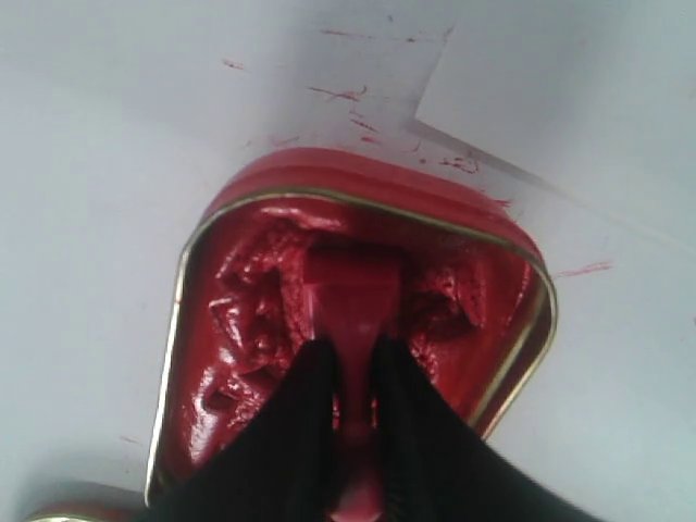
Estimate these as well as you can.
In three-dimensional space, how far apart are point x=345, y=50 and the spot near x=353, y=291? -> 74mm
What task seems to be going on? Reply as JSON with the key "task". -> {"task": "pressing or dipping a red tool into a container of red paste"}
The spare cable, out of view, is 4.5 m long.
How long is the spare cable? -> The spare cable is 4.5 m long.
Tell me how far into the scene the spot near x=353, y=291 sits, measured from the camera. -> 110mm
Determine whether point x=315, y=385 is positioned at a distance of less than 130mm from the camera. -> yes
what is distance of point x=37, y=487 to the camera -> 189mm
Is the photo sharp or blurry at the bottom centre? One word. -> Blurry
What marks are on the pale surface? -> Scattered thin red smudges and streaks
